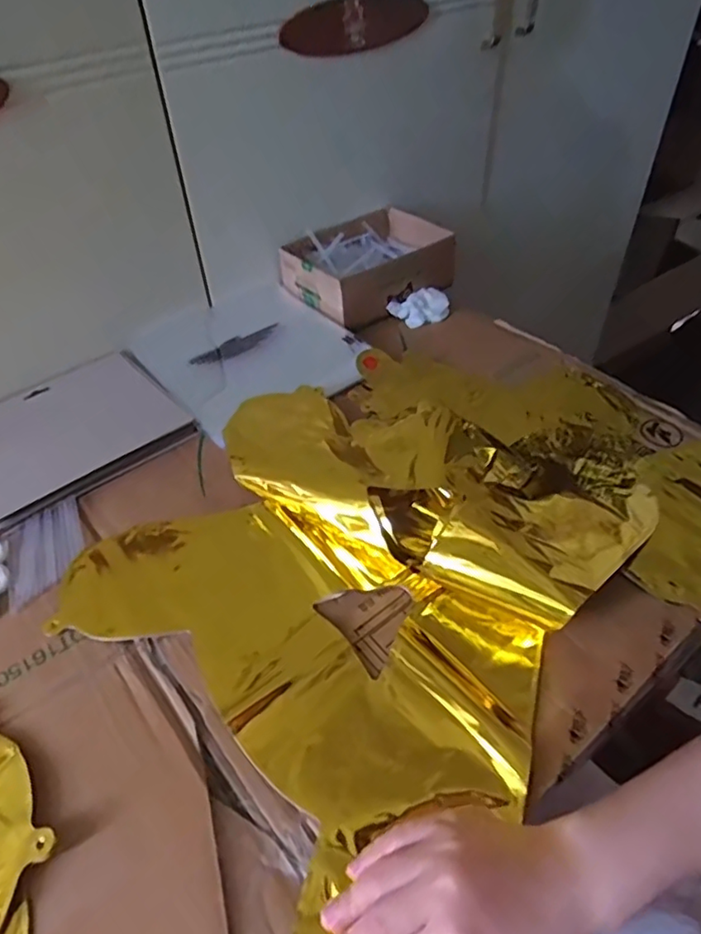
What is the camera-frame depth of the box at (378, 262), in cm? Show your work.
Edge pixels: (286, 289), (453, 233)
Real span across the line of sight ≈ 22.6 cm
Span in pixels = √((453 - 286)² + (289 - 233)²) = 176 px
Focal length ≈ 600 px
Distance = focal length · real span / span in pixels = 600 · 22.6 / 176 = 77.0 cm
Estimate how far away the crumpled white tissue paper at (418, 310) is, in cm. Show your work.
Edge pixels: (391, 316), (448, 299)
Real span across the line of sight ≈ 7.1 cm
Span in pixels = √((448 - 391)² + (316 - 299)²) = 59 px
Distance = focal length · real span / span in pixels = 600 · 7.1 / 59 = 72.2 cm
